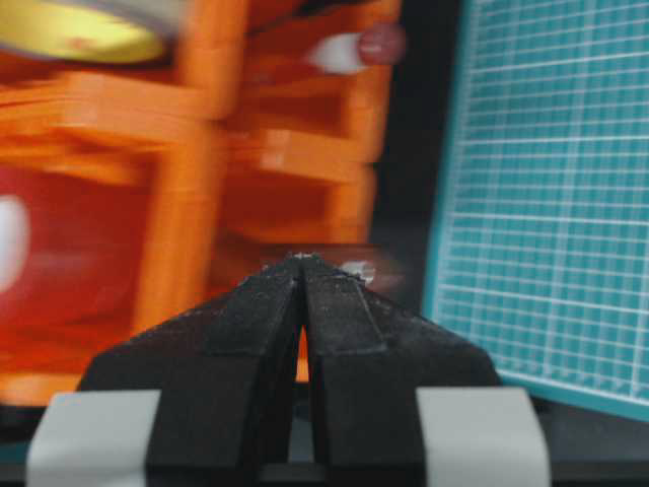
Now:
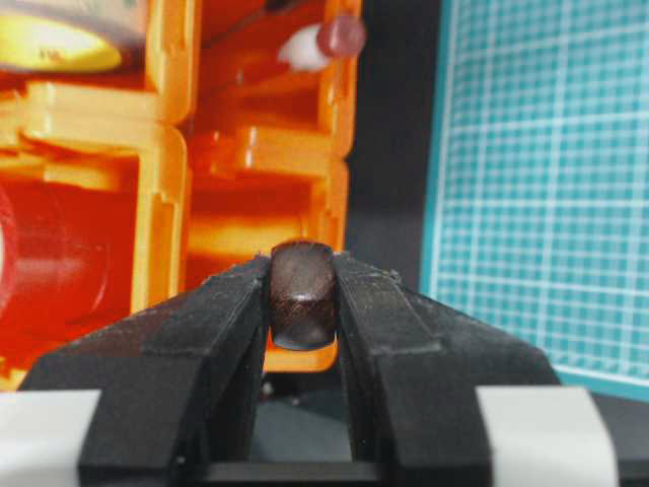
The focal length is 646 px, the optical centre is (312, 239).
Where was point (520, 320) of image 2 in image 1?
[528, 335]
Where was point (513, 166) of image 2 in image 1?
[527, 181]
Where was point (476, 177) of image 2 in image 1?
[488, 189]
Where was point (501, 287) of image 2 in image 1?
[508, 301]
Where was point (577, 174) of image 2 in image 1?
[593, 192]
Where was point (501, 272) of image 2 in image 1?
[509, 286]
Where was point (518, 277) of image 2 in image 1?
[527, 292]
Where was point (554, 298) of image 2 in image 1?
[563, 315]
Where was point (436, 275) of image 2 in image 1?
[441, 286]
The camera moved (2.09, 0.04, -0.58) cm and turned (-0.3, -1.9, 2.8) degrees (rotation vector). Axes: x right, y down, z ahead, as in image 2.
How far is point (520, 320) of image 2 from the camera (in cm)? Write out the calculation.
Same point in image 1: (528, 335)
Lens distortion: small
Corrected for the turn = (528, 335) rotated by (0.3, 1.9, -2.8) degrees = (556, 321)
Parallax in x = 556 − 520 = 36 px
Pixels from centre = 556 − 312 = 244 px
Depth = (focal length × move right − pixels from centre × move ahead) / parallax = (646 × 2.09 − 244 × (-0.58)) / 36 = (1350.14 − (-141.52)) / 36 = 1491.66 / 36 = 41.4 cm
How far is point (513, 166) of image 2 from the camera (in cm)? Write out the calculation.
Same point in image 1: (527, 181)
Lens distortion: small
Corrected for the turn = (527, 181) rotated by (0.3, 1.9, -2.8) degrees = (548, 166)
Parallax in x = 548 − 513 = 35 px
Pixels from centre = 548 − 312 = 236 px
Depth = (focal length × move right − pixels from centre × move ahead) / parallax = (646 × 2.09 − 236 × (-0.58)) / 35 = (1350.14 − (-136.88)) / 35 = 1487.02 / 35 = 42.5 cm
